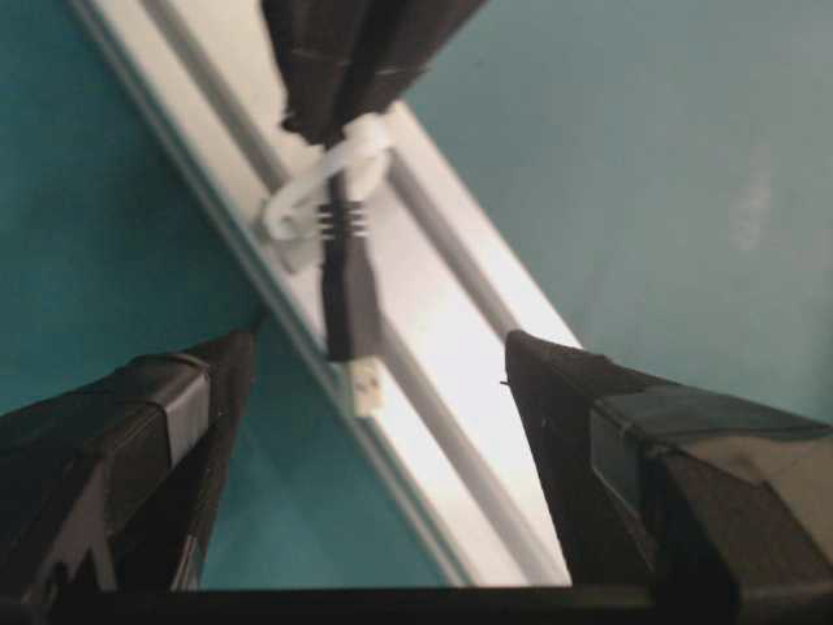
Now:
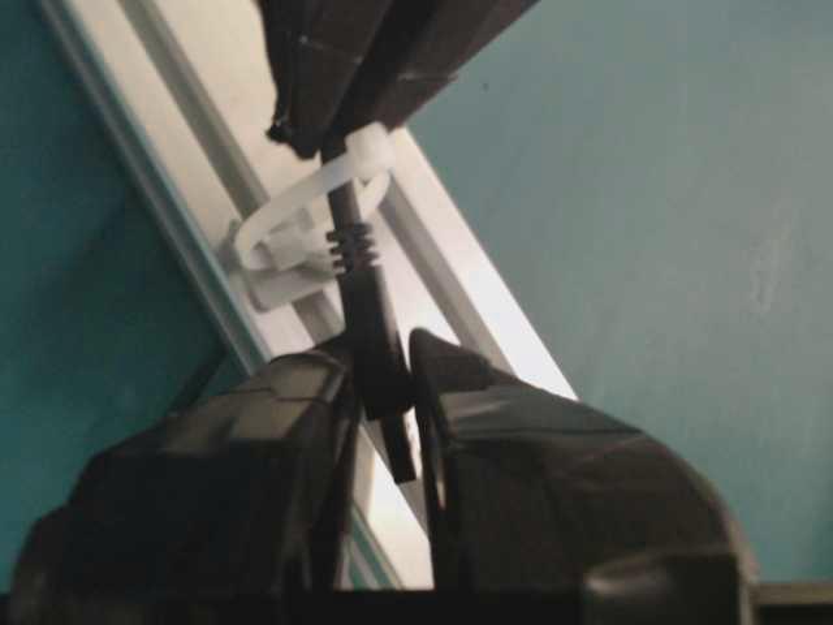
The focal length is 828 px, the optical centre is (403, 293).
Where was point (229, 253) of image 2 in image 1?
[261, 227]
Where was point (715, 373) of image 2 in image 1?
[698, 309]
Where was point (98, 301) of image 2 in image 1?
[151, 275]
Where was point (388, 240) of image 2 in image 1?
[397, 207]
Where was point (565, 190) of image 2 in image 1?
[557, 153]
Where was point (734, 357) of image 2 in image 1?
[716, 295]
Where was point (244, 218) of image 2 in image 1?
[270, 195]
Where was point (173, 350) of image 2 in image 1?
[218, 314]
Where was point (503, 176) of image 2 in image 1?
[499, 144]
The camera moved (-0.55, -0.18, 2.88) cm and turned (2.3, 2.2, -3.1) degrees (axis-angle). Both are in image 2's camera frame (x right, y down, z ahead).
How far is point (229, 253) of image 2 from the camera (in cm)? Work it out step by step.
Same point in image 1: (261, 227)
Lens distortion: small
With the camera's turn undone = (261, 227) rotated by (-2.3, -2.2, 3.1) degrees = (231, 252)
Parallax in x = 231 - 229 = 2 px, too small to triangulate
Depth ≈ 16.9 cm
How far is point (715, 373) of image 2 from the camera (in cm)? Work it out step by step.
Same point in image 1: (698, 309)
Lens distortion: small
With the camera's turn undone = (698, 309) rotated by (-2.3, -2.2, 3.1) degrees = (661, 357)
Parallax in x = 661 - 715 = -54 px
Pixels from centre = 661 - 403 = 258 px
Depth = (focal length * move right - pixels from centre * move ahead) / parallax = (828 * (-0.55) - 258 * 2.88) / (-54) = (-455.4 - 743.04) / (-54) = -1198.44 / (-54) = 22.2 cm
